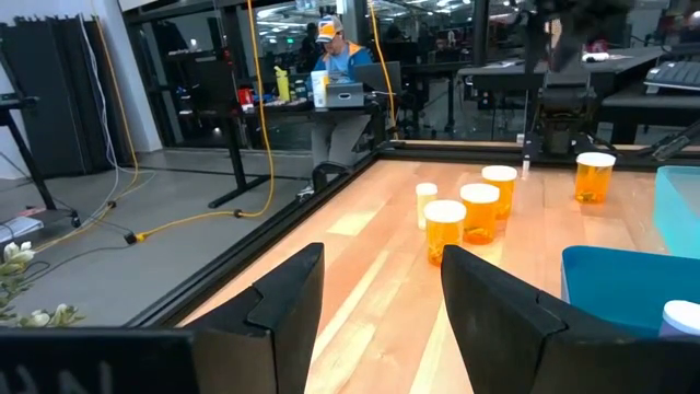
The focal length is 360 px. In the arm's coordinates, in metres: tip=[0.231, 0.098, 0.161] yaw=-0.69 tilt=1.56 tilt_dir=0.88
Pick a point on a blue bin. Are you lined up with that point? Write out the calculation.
Blue bin: pixel (620, 284)
Spot straight below the gripper: below the picture
Offset right in the picture ≈ 0.204 m
Offset up in the picture ≈ 0.154 m
Picture right, in the arm's axes = (cos(yaw), sin(yaw)) = (cos(-0.69), sin(-0.69)) = (0.771, -0.637)
Picture up, in the arm's axes = (-sin(yaw), cos(yaw)) = (0.637, 0.771)
Move = offset right × picture right + offset up × picture up = 0.204 × (0.771, -0.637) + 0.154 × (0.637, 0.771) = (0.255, -0.011) m
Goal = tip + move = (0.231, 0.098) + (0.255, -0.011) = (0.486, 0.087) m
Distance to move = √(0.255² + (-0.011)²) = 0.255 m
Lined up (within 0.02 m)? 0.255 ≥ 0.02, so no
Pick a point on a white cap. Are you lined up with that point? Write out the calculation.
White cap: pixel (479, 193)
Spot straight below the gripper: below the picture
Offset right in the picture ≈ 0.135 m
Offset up in the picture ≈ 0.309 m
Picture right, in the arm's axes = (cos(yaw), sin(yaw)) = (cos(-0.69), sin(-0.69)) = (0.771, -0.637)
Picture up, in the arm's axes = (-sin(yaw), cos(yaw)) = (0.637, 0.771)
Move = offset right × picture right + offset up × picture up = 0.135 × (0.771, -0.637) + 0.309 × (0.637, 0.771) = (0.301, 0.152) m
Goal = tip + move = (0.231, 0.098) + (0.301, 0.152) = (0.532, 0.250) m
Distance to move = √(0.301² + 0.152²) = 0.337 m
Lined up (within 0.02 m)? 0.337 ≥ 0.02, so no
